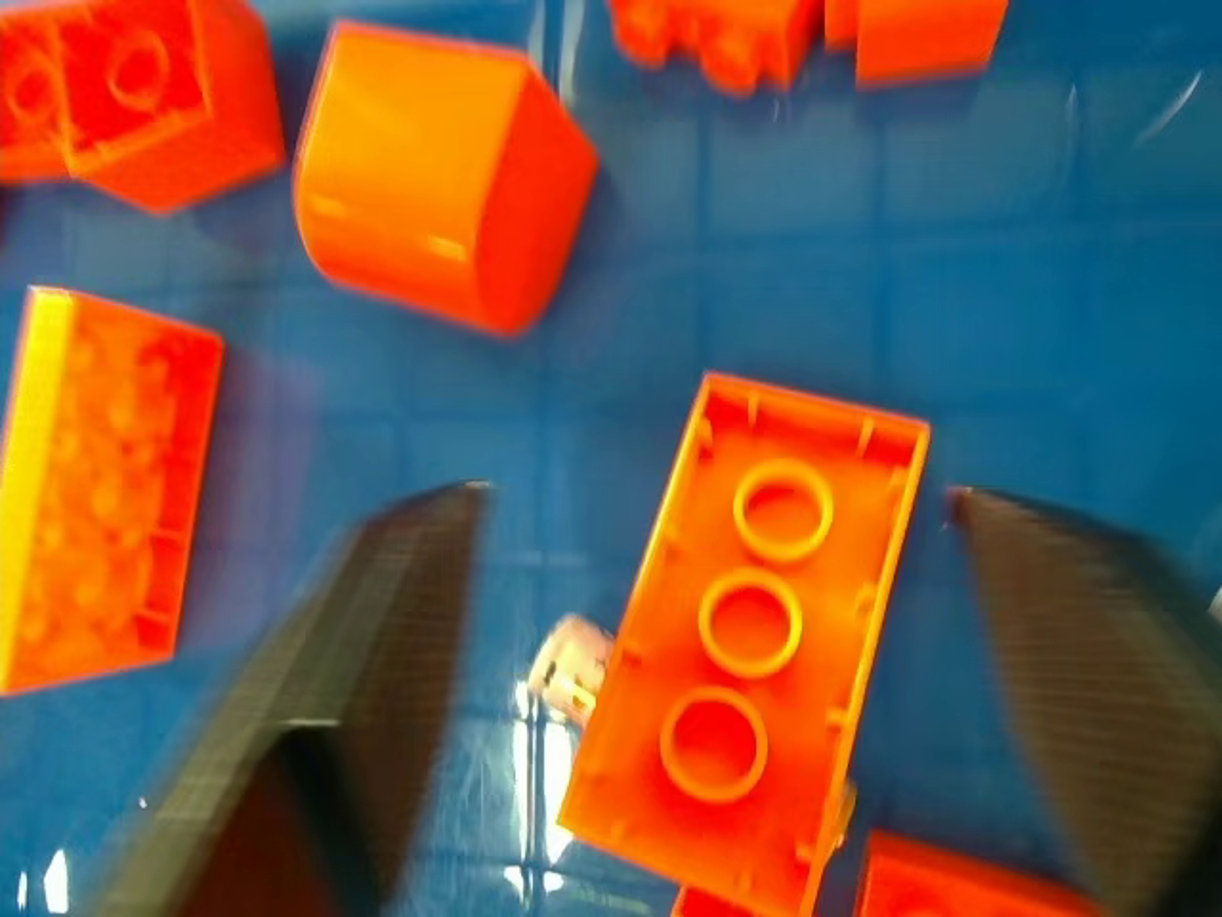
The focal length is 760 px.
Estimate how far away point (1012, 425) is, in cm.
11.0
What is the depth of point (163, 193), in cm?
14.4
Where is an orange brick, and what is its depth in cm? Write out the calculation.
Pixel: (711, 765)
Opposite edges: (626, 611), (867, 679)
Span in the image = sqrt((867 - 626)**2 + (679 - 611)**2) = 250 px
Physical span ~ 3.2 cm
Distance = focal length * physical span / span in the image = 760 * 3.2 / 250 = 9.7 cm
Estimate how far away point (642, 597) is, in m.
0.104
